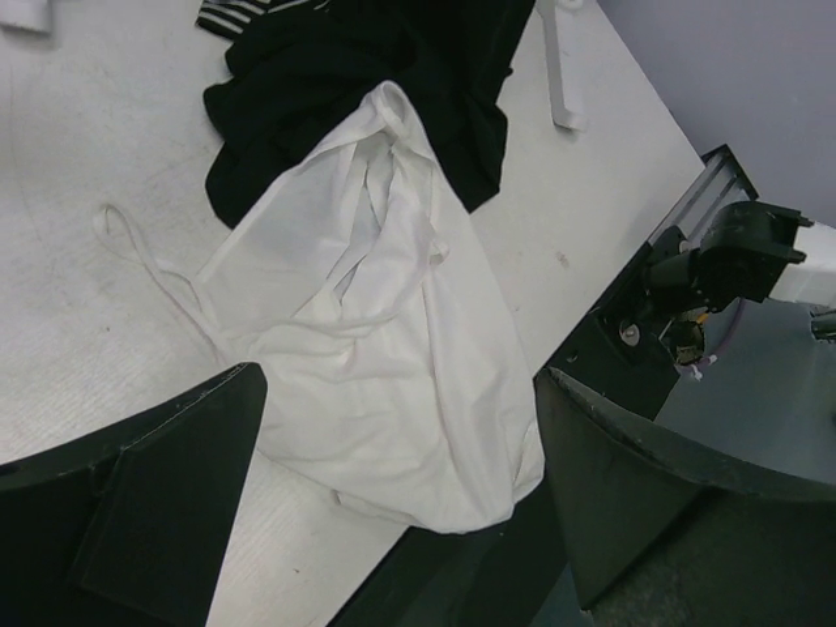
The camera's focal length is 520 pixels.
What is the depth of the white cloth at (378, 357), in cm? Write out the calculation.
True span: about 29.9 cm
Endpoints: (281, 175), (471, 529)
Span in the image = sqrt((471 - 281)^2 + (529 - 175)^2) = 402 px
Depth = focal length * true span / span in the image = 520 * 29.9 / 402 = 38.7 cm
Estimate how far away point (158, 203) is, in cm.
35.2
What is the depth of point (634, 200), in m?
0.605
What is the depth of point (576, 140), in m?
0.579
